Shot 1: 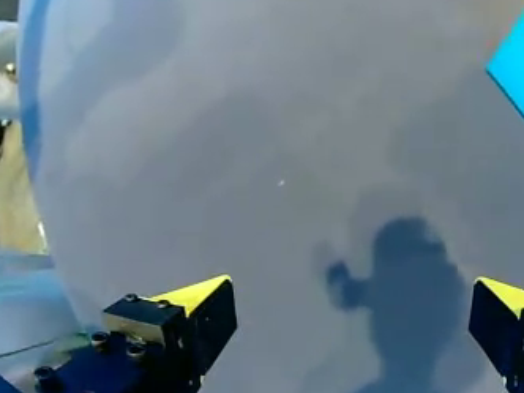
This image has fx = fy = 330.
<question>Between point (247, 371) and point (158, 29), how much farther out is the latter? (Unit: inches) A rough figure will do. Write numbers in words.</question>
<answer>Three inches.</answer>
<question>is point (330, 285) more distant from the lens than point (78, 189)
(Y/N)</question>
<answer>N.</answer>
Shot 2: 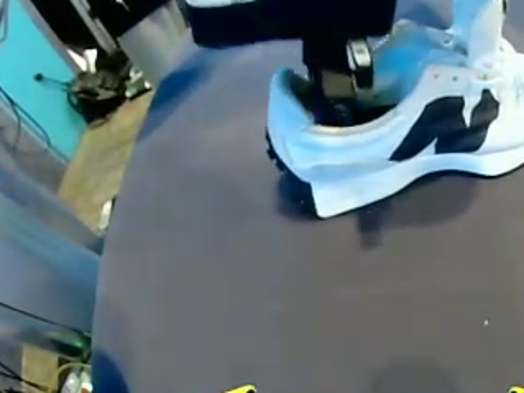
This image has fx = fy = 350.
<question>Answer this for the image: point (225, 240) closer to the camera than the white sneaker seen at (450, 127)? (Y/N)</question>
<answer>N.</answer>
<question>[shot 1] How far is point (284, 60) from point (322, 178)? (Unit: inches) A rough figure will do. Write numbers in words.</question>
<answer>Five inches.</answer>
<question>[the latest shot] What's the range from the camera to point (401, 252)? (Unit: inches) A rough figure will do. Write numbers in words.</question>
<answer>Ten inches.</answer>
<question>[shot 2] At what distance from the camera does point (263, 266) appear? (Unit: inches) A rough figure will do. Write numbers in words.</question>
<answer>Twelve inches.</answer>
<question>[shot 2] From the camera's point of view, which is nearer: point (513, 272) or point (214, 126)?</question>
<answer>Point (513, 272).</answer>
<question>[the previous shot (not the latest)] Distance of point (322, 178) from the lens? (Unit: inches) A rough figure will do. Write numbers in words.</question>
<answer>Thirteen inches.</answer>
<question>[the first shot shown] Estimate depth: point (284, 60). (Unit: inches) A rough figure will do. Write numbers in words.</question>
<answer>Fourteen inches.</answer>
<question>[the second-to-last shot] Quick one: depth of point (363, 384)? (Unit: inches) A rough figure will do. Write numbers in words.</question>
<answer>Twelve inches.</answer>
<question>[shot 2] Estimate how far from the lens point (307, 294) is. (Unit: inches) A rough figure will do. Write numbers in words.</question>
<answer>Ten inches.</answer>
